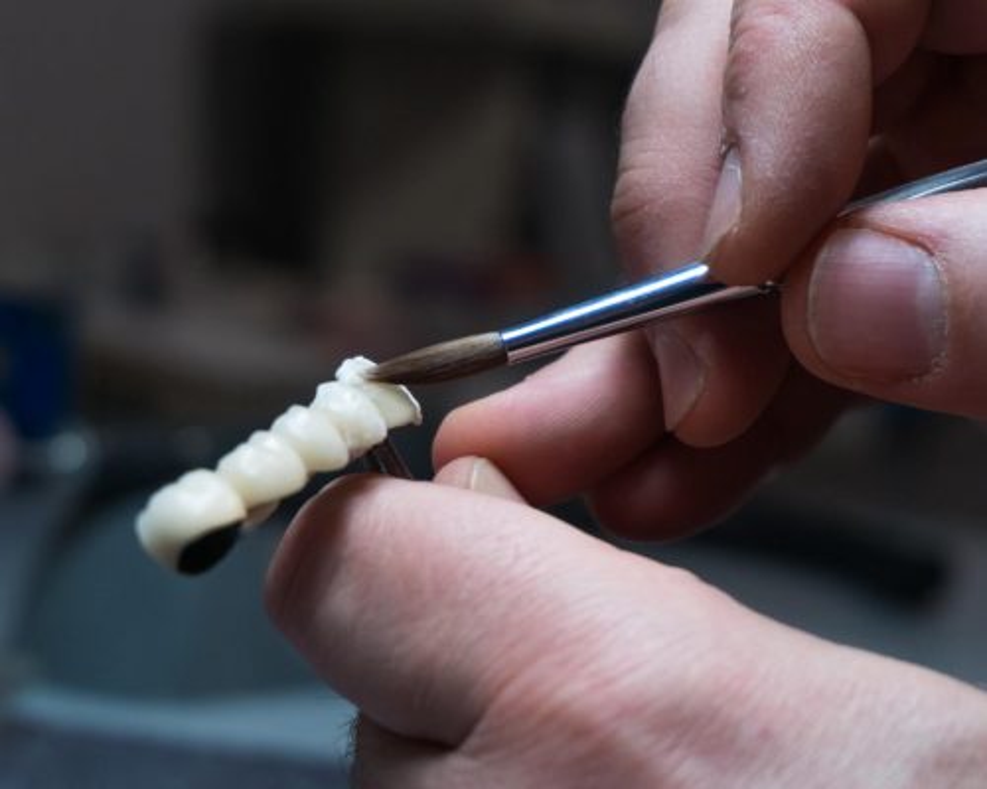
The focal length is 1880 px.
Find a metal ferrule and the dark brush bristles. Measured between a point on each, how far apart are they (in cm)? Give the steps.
Metal ferrule: pixel (622, 312), depth ≈ 19.1 cm
Dark brush bristles: pixel (443, 361), depth ≈ 18.7 cm
Gap in the image plane ≈ 1.9 cm
Depth gap = 19.1 − 18.7 = 0.4 cm
Total distance = √(gap in the image plane² + depth gap²) = √(1.9² + 0.4²) = 1.9 cm
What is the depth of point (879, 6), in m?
0.198
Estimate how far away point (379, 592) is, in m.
0.164
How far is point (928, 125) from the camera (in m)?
0.237
